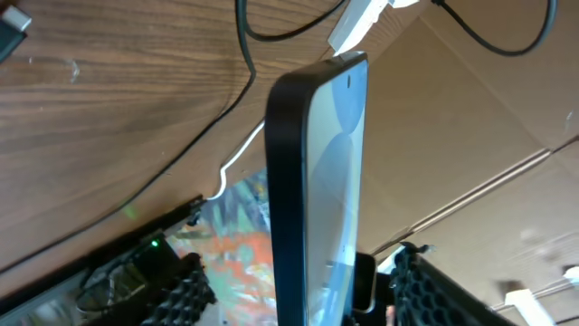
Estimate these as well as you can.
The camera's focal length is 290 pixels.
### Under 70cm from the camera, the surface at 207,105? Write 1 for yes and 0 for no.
1

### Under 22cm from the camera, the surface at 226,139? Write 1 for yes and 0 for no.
0

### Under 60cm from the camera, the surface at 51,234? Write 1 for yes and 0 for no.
1

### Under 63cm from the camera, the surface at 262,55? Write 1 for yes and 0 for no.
1

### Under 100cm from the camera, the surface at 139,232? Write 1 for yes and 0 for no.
1

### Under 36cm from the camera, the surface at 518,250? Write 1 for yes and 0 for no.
0

